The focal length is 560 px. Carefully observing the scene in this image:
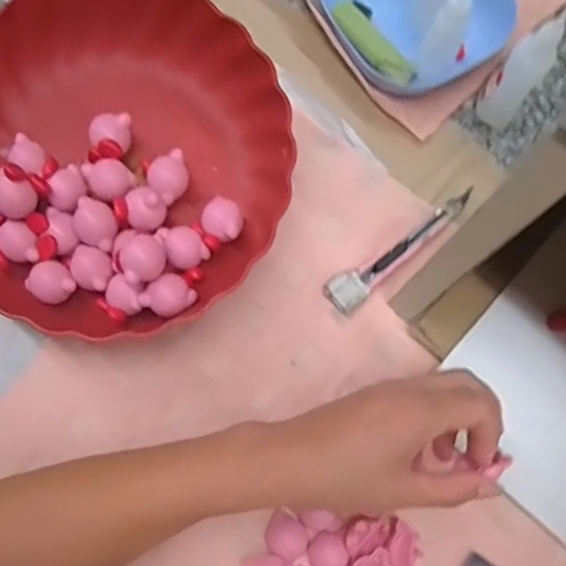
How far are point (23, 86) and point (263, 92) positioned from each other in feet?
0.584

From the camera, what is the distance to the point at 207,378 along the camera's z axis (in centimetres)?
39.3

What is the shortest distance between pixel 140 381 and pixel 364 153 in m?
0.248

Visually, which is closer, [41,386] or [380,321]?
[41,386]

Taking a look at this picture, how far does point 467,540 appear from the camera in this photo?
37.4 centimetres

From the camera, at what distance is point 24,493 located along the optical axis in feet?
0.981

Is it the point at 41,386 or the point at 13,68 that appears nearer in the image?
the point at 41,386

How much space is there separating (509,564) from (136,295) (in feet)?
1.024

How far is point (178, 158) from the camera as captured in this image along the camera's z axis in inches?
16.17

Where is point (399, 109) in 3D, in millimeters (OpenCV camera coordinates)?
(90, -131, 488)

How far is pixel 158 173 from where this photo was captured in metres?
0.404

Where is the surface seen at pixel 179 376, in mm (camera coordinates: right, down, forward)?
(-74, 68, 391)

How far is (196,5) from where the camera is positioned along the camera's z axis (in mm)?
419

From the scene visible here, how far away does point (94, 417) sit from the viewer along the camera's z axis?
1.235 feet

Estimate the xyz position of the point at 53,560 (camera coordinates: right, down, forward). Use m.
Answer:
(-0.130, 0.157, 0.288)

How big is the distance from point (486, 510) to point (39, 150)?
1.339ft

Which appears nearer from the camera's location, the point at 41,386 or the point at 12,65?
the point at 41,386

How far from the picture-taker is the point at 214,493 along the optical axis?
291 millimetres

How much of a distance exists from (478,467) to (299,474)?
10.6 centimetres

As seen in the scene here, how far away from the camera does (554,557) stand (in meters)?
0.376

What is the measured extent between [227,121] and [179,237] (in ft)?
0.319
